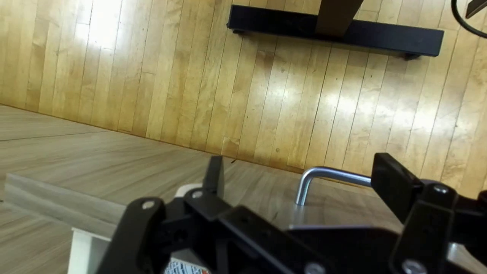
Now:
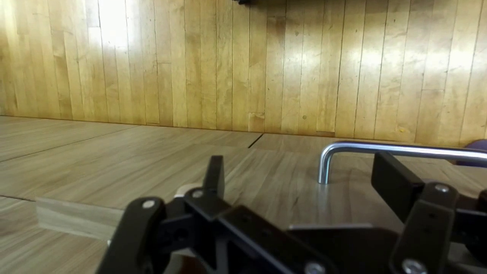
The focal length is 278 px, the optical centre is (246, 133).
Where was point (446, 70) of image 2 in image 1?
[410, 129]
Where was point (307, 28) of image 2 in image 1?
[292, 67]
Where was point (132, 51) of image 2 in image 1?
[118, 55]
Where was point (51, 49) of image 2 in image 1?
[31, 36]
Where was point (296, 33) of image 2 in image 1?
[282, 70]
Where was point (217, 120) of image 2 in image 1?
[192, 138]
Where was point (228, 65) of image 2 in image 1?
[213, 87]
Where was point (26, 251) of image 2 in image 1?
out of view
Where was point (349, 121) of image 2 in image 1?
[319, 161]
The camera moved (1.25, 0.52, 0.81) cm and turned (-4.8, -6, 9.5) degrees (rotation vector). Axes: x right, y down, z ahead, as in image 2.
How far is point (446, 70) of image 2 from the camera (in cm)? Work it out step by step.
Same point in image 1: (410, 129)
Lens distortion: small
Corrected for the turn = (410, 129) rotated by (4.8, 6, -9.5) degrees = (448, 73)
Disparity in y = 73 − 70 = 3 px, too small to triangulate
Depth ≈ 78.9 cm
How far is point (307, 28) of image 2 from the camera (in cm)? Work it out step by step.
Same point in image 1: (292, 67)
Lens distortion: small
Corrected for the turn = (292, 67) rotated by (4.8, 6, -9.5) degrees = (310, 31)
Disparity in x = 310 − 307 = 3 px, too small to triangulate
Depth ≈ 85.9 cm
